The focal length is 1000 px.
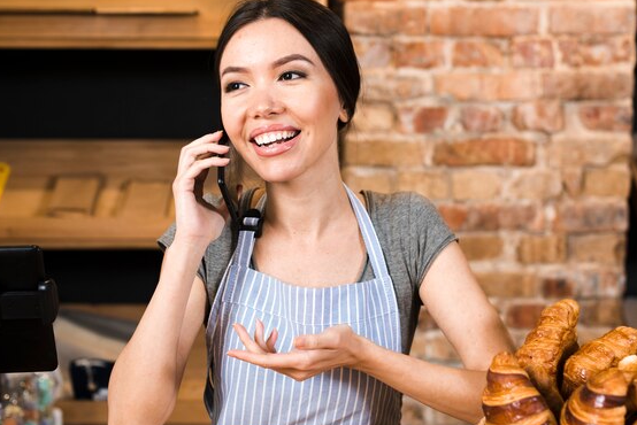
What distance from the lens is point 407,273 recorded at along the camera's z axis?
1.78 m

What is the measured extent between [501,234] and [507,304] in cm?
19

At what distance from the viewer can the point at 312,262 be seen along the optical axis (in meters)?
1.77

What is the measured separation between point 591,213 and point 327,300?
1.13 meters

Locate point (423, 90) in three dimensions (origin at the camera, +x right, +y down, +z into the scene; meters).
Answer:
(0.27, -0.31, 2.56)

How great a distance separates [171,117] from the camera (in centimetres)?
308

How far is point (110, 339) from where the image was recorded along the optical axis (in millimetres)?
2912

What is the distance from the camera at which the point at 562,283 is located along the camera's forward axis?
2621 millimetres

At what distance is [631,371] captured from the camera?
1100 millimetres

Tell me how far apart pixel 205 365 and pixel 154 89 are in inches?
34.3

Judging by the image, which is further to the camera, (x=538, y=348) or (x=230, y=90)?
(x=230, y=90)

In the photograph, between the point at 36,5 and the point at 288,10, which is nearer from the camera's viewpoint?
the point at 288,10

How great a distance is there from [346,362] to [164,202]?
139 centimetres

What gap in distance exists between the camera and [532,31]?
2.54m

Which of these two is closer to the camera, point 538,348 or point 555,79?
point 538,348

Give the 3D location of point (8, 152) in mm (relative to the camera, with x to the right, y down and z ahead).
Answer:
(-911, -178, 2944)

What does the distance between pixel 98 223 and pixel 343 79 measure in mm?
1158

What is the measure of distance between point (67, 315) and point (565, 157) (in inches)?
59.1

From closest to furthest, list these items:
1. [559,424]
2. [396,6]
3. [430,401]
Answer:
[559,424] < [430,401] < [396,6]

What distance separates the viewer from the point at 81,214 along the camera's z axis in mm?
2726

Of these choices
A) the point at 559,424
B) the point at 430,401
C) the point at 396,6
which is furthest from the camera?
the point at 396,6

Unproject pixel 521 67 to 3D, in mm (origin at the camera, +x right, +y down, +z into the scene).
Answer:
(515, -369, 2549)

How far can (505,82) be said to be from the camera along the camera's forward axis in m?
2.55
